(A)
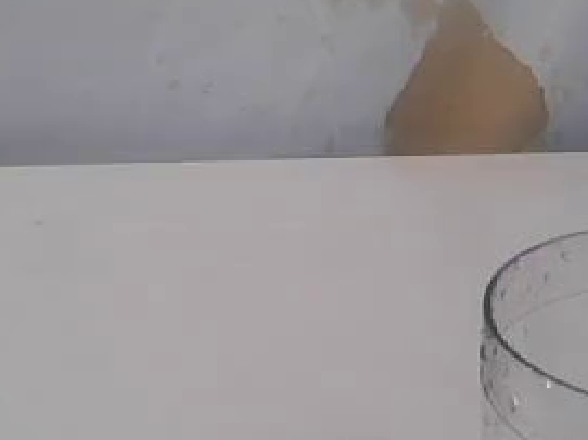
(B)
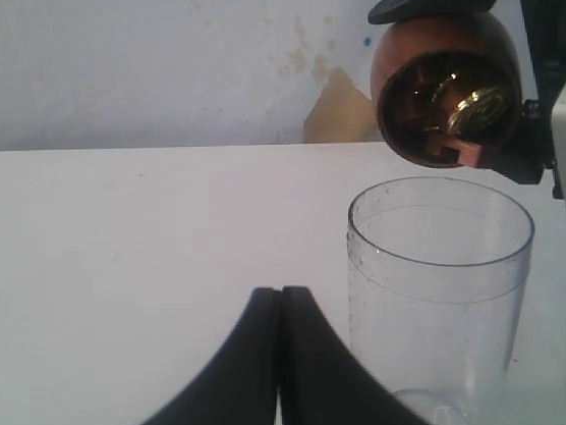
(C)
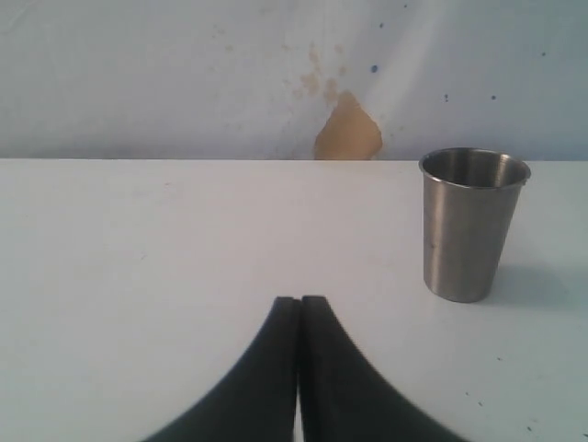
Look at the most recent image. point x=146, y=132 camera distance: 783 mm
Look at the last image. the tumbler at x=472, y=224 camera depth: 370 mm
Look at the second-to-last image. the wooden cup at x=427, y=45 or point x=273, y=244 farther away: point x=273, y=244
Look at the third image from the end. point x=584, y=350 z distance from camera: 291 mm
